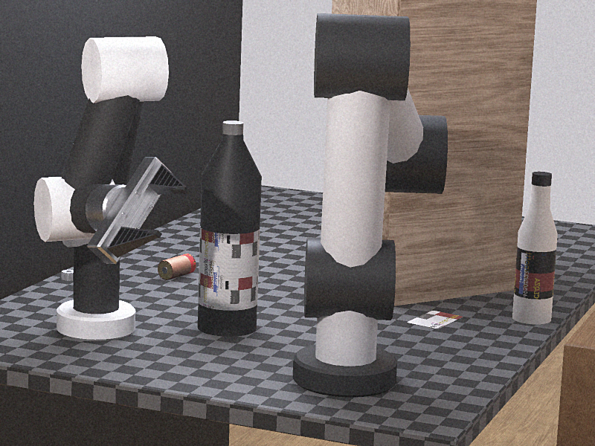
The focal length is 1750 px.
- If I'm looking through this camera, how far away is the battery at (176,267)?
- It's roughly 2.87m from the lens.
- What distance is there between the card at (435,320) and the battery at (176,267)?
- Around 0.45m.
- What's the distance from my viewpoint to the bottle at (535,256)?
- 2.68m from the camera.
- I want to know how far the card at (435,320) is from the camera.
- Roughly 2.70m.
- camera to the spot at pixel (473,1) distance pls
- Around 2.72m.
- Need depth of the spot at pixel (520,278) from the camera.
- 2.70m or so.
- How far off is the spot at pixel (355,183) from whoever took this picture?
- I'd say 2.27m.
